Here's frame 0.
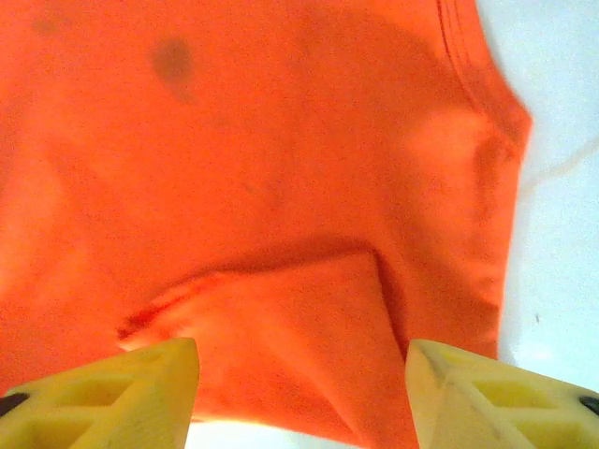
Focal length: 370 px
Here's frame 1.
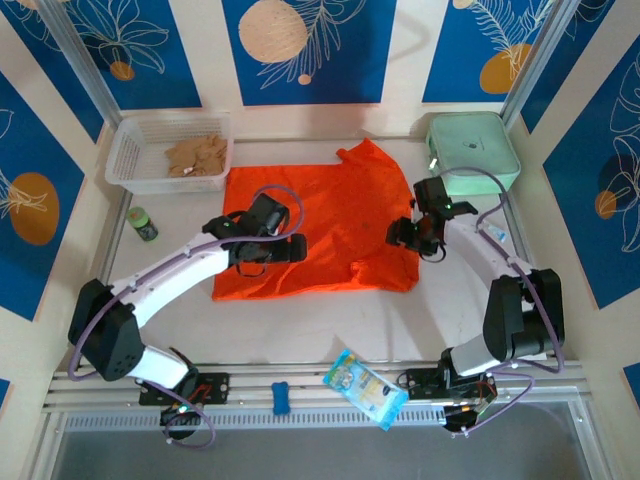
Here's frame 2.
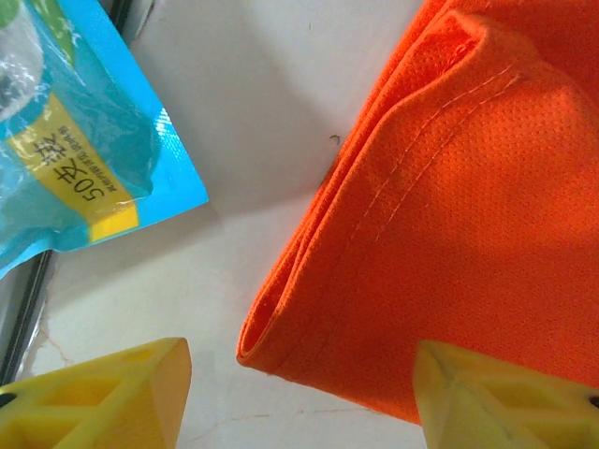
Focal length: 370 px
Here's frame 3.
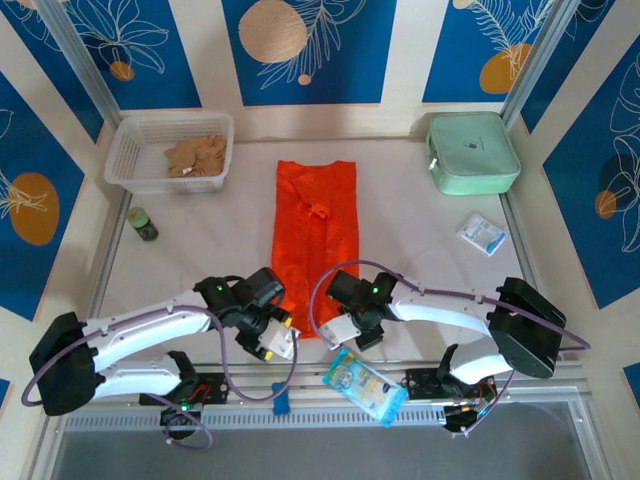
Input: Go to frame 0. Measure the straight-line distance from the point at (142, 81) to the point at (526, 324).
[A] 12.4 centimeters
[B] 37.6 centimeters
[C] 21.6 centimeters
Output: [C]
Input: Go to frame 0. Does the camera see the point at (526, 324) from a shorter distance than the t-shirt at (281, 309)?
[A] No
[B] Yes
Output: [B]
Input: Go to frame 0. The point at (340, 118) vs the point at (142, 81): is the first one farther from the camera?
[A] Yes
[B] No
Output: [B]
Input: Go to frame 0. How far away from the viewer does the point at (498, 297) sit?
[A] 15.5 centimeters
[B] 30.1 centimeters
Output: [A]
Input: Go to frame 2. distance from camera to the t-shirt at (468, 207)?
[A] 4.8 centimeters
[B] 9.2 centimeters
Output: [B]
